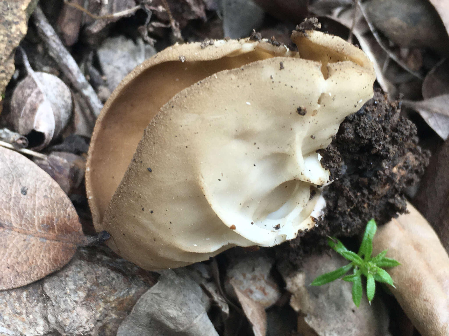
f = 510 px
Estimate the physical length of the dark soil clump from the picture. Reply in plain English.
Looks like 3.2 centimetres.
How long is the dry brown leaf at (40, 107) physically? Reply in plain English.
I'd put the dry brown leaf at (40, 107) at 1.9 centimetres.
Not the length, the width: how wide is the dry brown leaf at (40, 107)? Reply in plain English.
1.2 centimetres, roughly.
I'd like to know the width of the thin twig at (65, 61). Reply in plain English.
0.3 centimetres or so.
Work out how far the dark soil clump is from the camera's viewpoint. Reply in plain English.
8.6 centimetres, roughly.
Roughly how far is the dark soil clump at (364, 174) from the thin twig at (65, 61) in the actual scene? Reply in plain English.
~6.2 centimetres
